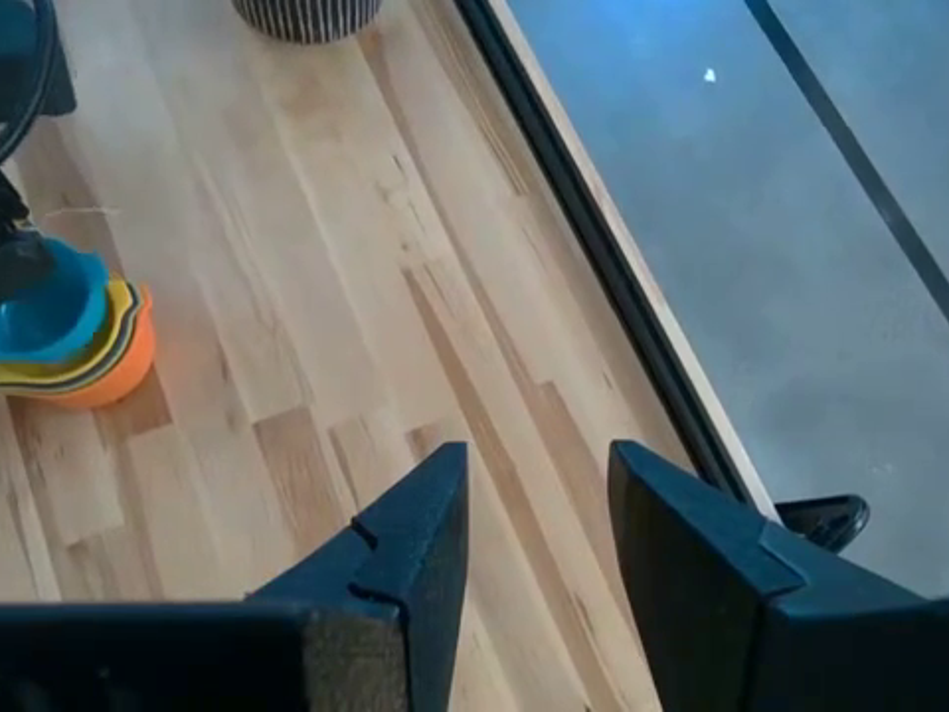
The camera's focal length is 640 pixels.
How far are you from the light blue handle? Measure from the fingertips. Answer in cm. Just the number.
35.3

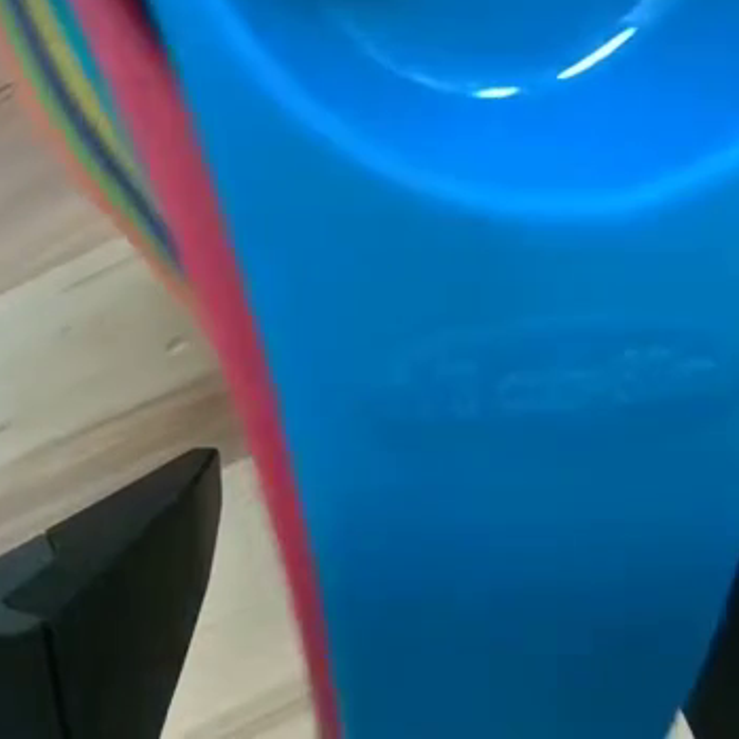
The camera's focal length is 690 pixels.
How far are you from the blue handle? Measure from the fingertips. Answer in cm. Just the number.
6.9

